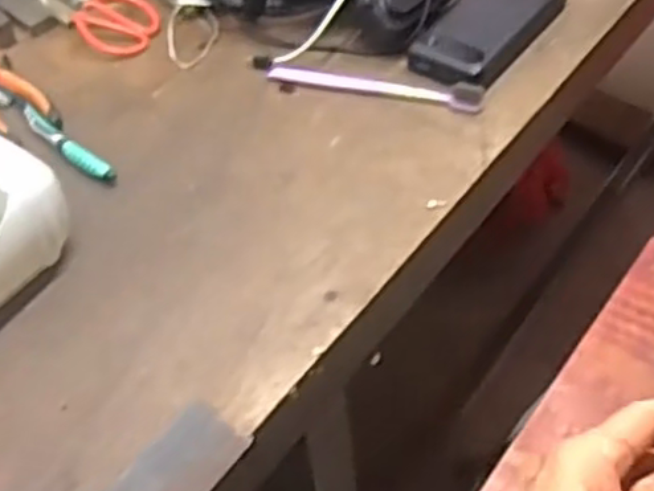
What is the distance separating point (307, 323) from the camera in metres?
0.571

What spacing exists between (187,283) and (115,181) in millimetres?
127

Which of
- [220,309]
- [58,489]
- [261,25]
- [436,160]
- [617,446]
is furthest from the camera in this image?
[261,25]

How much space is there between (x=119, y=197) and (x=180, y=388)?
187 mm

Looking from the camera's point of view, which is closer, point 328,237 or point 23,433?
point 23,433

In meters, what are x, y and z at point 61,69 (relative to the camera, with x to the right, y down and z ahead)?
(-0.241, -0.160, 0.757)

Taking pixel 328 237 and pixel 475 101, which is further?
pixel 475 101

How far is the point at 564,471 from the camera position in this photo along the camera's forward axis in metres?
0.383

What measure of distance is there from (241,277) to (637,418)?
28.1cm

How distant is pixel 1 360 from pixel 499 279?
1044 millimetres

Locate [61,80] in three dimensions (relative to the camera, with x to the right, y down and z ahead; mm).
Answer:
(-237, -148, 745)

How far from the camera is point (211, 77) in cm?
74.6

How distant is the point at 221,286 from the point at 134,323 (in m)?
0.064

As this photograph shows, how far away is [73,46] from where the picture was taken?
2.587 feet

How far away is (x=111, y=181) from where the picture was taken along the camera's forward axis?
0.669 metres

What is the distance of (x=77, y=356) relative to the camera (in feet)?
1.864

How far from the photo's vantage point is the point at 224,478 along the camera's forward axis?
0.510 m

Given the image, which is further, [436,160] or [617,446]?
[436,160]

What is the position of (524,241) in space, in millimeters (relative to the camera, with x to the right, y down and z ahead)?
(334, -8, 1484)

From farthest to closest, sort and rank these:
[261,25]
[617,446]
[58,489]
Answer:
1. [261,25]
2. [58,489]
3. [617,446]

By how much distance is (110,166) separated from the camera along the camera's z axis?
671mm

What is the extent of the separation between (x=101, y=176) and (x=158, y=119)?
0.083m

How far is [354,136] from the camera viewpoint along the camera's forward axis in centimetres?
68.4
